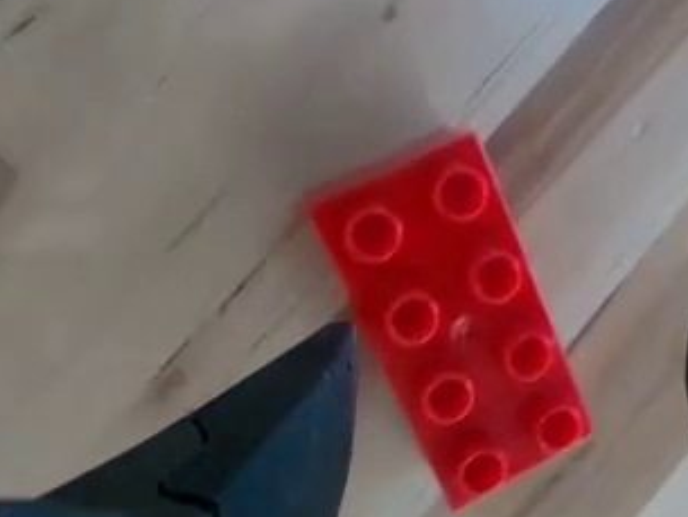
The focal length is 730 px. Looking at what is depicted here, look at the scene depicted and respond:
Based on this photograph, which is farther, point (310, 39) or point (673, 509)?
point (673, 509)

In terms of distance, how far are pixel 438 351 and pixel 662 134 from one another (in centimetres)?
7.0

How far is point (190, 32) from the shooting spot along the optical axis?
133mm

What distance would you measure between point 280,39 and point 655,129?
0.08 m

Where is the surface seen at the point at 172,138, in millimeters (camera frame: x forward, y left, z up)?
(136, 30, 22)

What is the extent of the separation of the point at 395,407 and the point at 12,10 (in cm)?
10.0

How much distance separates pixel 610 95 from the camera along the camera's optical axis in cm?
14.5

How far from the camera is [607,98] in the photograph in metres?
0.14

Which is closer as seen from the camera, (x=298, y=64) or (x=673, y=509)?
(x=298, y=64)

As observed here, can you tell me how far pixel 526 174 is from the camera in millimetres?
146

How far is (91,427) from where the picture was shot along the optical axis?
0.14m

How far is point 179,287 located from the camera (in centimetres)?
14.2

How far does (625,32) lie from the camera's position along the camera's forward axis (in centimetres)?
14.3

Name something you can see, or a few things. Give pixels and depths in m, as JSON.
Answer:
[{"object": "red two-by-four studded block", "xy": [452, 321], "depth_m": 0.128}]

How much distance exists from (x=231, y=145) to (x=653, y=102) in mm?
87

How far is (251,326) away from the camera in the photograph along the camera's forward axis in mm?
145

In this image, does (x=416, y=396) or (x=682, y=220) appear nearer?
(x=416, y=396)

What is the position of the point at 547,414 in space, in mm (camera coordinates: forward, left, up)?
(133, -38, -29)
